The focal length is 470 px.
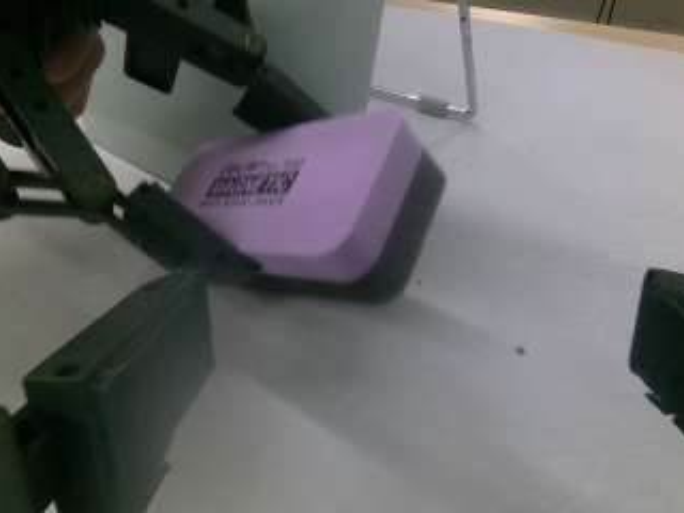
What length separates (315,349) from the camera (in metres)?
0.16

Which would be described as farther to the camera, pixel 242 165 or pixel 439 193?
pixel 242 165

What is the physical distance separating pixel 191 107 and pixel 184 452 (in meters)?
0.15

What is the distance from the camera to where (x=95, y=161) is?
4.88 inches

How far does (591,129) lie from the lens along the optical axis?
0.824 ft

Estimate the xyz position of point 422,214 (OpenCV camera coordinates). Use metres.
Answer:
(0.022, -0.011, 0.126)

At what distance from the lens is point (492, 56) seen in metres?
0.34

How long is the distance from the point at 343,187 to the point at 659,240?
0.14 meters

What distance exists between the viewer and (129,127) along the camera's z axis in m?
0.26

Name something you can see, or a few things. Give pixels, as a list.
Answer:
- thin wire stand (432,107)

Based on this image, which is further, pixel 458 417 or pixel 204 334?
pixel 458 417

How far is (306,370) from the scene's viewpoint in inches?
6.10

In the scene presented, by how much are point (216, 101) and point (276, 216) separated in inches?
3.97

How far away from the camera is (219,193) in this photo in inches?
6.37

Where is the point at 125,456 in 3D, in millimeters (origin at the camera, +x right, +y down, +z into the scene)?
(-28, 26, 63)

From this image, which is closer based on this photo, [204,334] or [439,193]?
[204,334]

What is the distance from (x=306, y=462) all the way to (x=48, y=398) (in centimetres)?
8.8

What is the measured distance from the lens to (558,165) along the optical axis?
229 mm
